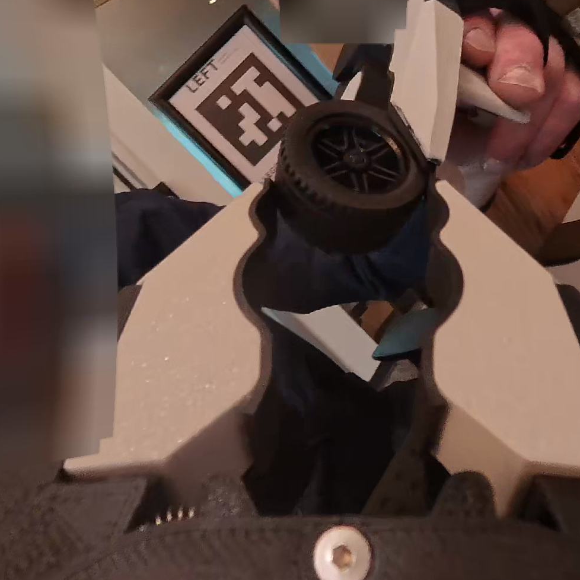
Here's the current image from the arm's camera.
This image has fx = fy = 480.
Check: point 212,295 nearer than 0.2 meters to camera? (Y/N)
Y.
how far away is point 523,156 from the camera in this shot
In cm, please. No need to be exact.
Roughly 21 centimeters.
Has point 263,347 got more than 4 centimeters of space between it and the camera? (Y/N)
Y.
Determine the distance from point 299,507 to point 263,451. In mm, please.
It comes to 57 millimeters.
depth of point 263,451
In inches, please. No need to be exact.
About 17 inches.
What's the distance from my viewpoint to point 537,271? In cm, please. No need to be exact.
About 9 centimeters.
